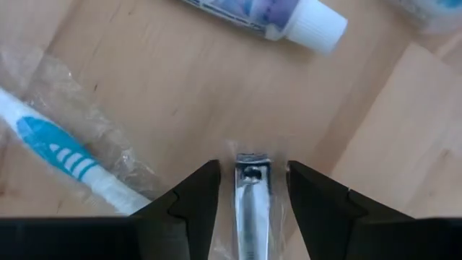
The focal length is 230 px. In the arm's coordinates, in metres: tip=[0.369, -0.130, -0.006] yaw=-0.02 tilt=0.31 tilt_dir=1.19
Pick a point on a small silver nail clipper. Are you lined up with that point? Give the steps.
Small silver nail clipper: at (250, 210)
Going straight down, the gripper lands at: (254, 172)
Error right in the image ≈ -0.003 m
Error up in the image ≈ -0.017 m
Image right, in the arm's axes = (cos(yaw), sin(yaw)) = (cos(-0.02), sin(-0.02)) = (1.000, -0.020)
Image up, in the arm's axes = (-sin(yaw), cos(yaw)) = (0.020, 1.000)
Move = error right · image right + error up · image up = -0.003 · (1.000, -0.020) + (-0.017) · (0.020, 1.000) = (-0.003, -0.017) m
Goal = tip + move = (0.369, -0.130) + (-0.003, -0.017) = (0.366, -0.147) m
Length of the move = √((-0.003)² + (-0.017)²) = 0.017 m
Lined up (within 0.02 m)? 0.017 < 0.02, so yes
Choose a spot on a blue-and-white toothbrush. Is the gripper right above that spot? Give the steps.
Blue-and-white toothbrush: at (54, 148)
Going straight down, the gripper lands at: (254, 172)
Error right in the image ≈ -0.082 m
Error up in the image ≈ 0.013 m
Image right, in the arm's axes = (cos(yaw), sin(yaw)) = (cos(-0.02), sin(-0.02)) = (1.000, -0.020)
Image up, in the arm's axes = (-sin(yaw), cos(yaw)) = (0.020, 1.000)
Move = error right · image right + error up · image up = -0.082 · (1.000, -0.020) + 0.013 · (0.020, 1.000) = (-0.082, 0.015) m
Goal = tip + move = (0.369, -0.130) + (-0.082, 0.015) = (0.287, -0.115) m
Length of the move = √((-0.082)² + 0.015²) = 0.083 m
Lined up (within 0.02 m)? 0.083 ≥ 0.02, so no
